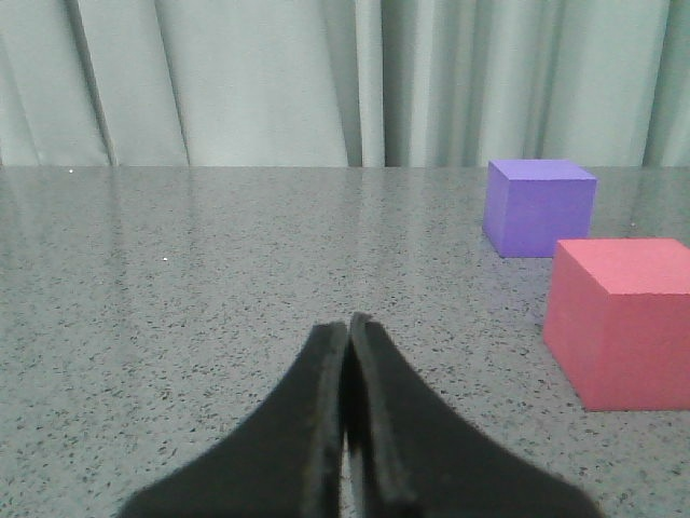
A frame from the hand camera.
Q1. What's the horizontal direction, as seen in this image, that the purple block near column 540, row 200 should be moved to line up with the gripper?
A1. left

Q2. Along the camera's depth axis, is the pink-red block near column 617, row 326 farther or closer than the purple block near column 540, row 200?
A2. closer

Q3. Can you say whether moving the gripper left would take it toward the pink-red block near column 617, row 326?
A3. no

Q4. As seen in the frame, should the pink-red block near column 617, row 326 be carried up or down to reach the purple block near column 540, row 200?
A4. up

